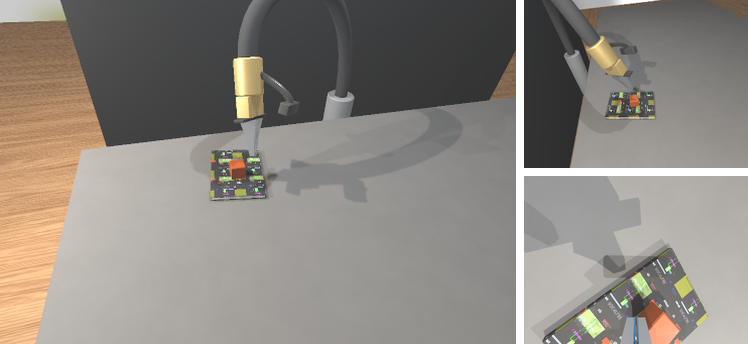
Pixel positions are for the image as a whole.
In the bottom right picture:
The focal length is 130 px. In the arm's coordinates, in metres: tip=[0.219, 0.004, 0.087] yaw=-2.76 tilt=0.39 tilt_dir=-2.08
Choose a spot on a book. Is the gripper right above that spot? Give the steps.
Book: pixel (631, 301)
Going straight down, the gripper lands at: (624, 303)
Gap right in the image ~ 0.007 m
Gap up in the image ~ 0.001 m
Image right, in the arm's axes = (cos(yaw), sin(yaw)) = (cos(-2.76), sin(-2.76)) = (-0.928, -0.372)
Image up, in the arm's axes = (-sin(yaw), cos(yaw)) = (0.372, -0.928)
Move = gap right * image right + gap up * image up = 0.007 * (-0.928, -0.372) + 0.001 * (0.372, -0.928) = (-0.006, -0.004) m
Goal = tip + move = (0.219, 0.004) + (-0.006, -0.004) = (0.213, 0.000) m
Distance to move = sqrt((-0.006)**2 + (-0.004)**2) = 0.007 m
Lined up (within 0.02 m)? 0.007 < 0.02, so yes
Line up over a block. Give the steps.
Block: pixel (659, 324)
Going straight down, the gripper lands at: (624, 303)
Gap right in the image ~ 0.028 m
Gap up in the image ~ -0.014 m
Image right, in the arm's axes = (cos(yaw), sin(yaw)) = (cos(-2.76), sin(-2.76)) = (-0.928, -0.372)
Image up, in the arm's axes = (-sin(yaw), cos(yaw)) = (0.372, -0.928)
Move = gap right * image right + gap up * image up = 0.028 * (-0.928, -0.372) + (-0.014) * (0.372, -0.928) = (-0.031, 0.003) m
Goal = tip + move = (0.219, 0.004) + (-0.031, 0.003) = (0.188, 0.007) m
Distance to move = sqrt((-0.031)**2 + 0.003**2) = 0.031 m
Already lined up (within 0.02 m)? 0.031 >= 0.02, so no
